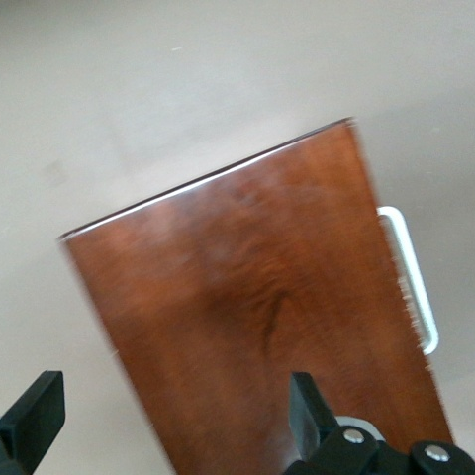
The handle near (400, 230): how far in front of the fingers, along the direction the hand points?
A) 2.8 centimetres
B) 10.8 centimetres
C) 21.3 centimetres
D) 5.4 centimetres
C
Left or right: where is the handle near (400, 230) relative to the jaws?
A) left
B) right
B
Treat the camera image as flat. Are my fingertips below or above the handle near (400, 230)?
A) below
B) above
A
